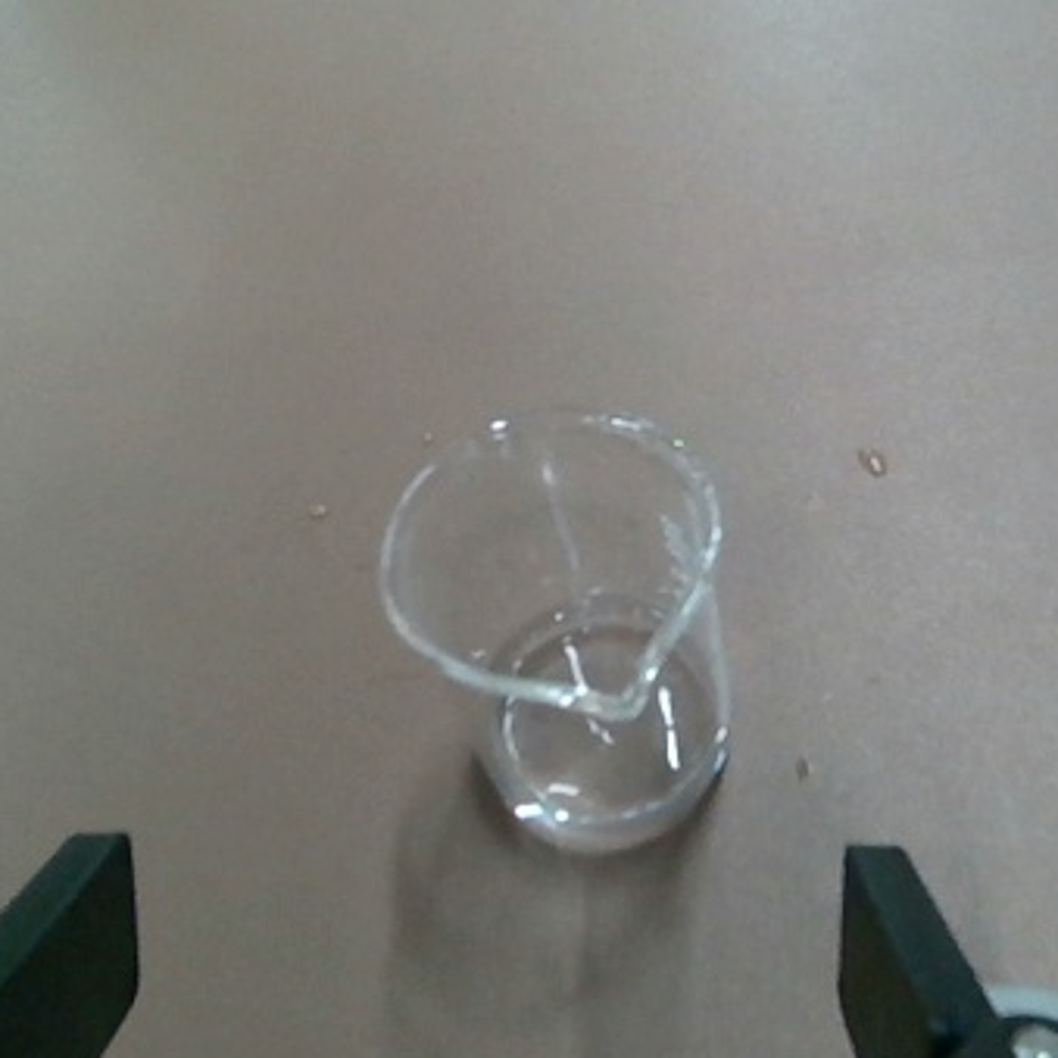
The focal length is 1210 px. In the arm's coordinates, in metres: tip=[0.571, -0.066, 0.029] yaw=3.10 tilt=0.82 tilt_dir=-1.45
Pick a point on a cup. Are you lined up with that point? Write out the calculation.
Cup: at (547, 563)
Going straight down, the gripper lands at: (549, 945)
Gap right in the picture: about -0.001 m
Gap up in the picture: about 0.072 m
Picture right, in the arm's axes = (cos(yaw), sin(yaw)) = (cos(3.10), sin(3.10)) = (-0.999, 0.042)
Picture up, in the arm's axes = (-sin(yaw), cos(yaw)) = (-0.042, -0.999)
Move = gap right * picture right + gap up * picture up = -0.001 * (-0.999, 0.042) + 0.072 * (-0.042, -0.999) = (-0.002, -0.072) m
Target = tip + move = (0.571, -0.066) + (-0.002, -0.072) = (0.569, -0.138) m
Distance to move = sqrt((-0.002)^2 + (-0.072)^2) = 0.072 m
Lined up (within 0.02 m)? 0.072 >= 0.02, so no
